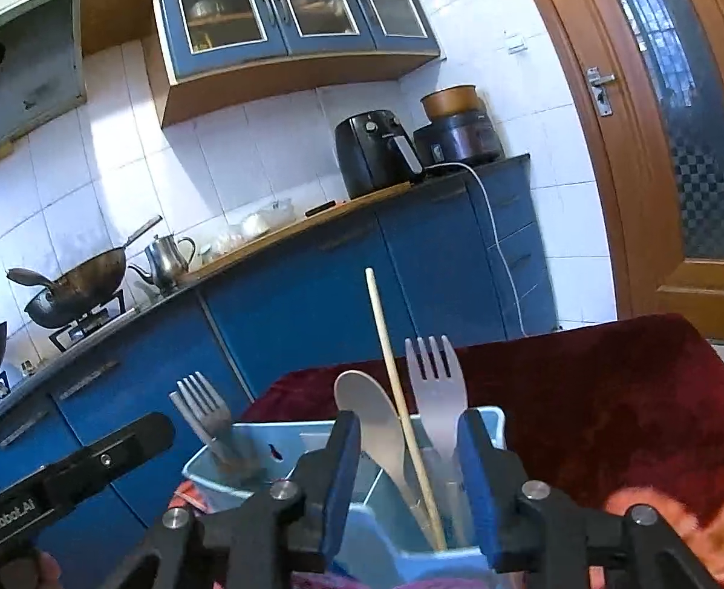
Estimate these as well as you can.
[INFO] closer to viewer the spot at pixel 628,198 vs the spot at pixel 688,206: The spot at pixel 688,206
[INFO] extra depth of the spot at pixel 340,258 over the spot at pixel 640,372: 59.9 centimetres
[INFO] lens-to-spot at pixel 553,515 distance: 5.9 centimetres
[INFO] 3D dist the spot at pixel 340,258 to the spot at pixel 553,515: 82.2 centimetres
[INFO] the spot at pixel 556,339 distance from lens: 38.2 centimetres
